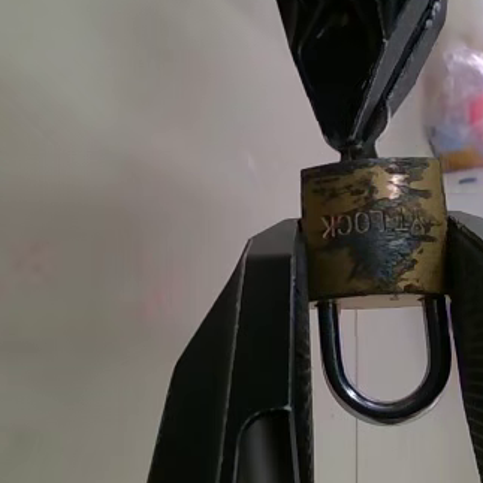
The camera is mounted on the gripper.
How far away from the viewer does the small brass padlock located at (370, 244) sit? 9.1 cm
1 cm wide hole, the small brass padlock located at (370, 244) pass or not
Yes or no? no
